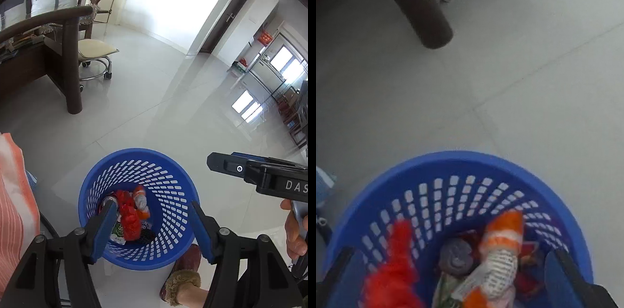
What is the depth value of the basket located at (454, 157)? Answer in millimeters. Roughly is fine. Answer in a sentence. The estimated depth of the basket located at (454, 157) from the camera is 302 millimeters.
How far into the scene is the spot at pixel (525, 214), counting from the camera? Answer in millimeters. Roughly is fine. Answer in a sentence. In camera coordinates, the spot at pixel (525, 214) has a depth of 379 millimeters.
Depth estimate for the spot at pixel (546, 33), please. Answer in millimeters. Roughly is fine. Answer in a sentence. The image puts the spot at pixel (546, 33) at a depth of 647 millimeters.
Say how much deeper the spot at pixel (442, 59) sits than the spot at pixel (377, 252). Answer in millimeters. Roughly is fine. Answer in a sentence. The depth of the spot at pixel (442, 59) exceeds that of the spot at pixel (377, 252) by 325 millimeters.
Could you estimate how far the spot at pixel (347, 159) is from the camera? Answer in millimeters. Roughly is fine. Answer in a sentence. The spot at pixel (347, 159) lies at roughly 644 millimeters from the camera.
How far into the scene is the spot at pixel (497, 97), counting from the camera? Answer in millimeters. Roughly is fine. Answer in a sentence. The image puts the spot at pixel (497, 97) at a depth of 613 millimeters.
Does the gap between the lens and the spot at pixel (497, 118) exceed 1000 millimeters? No.
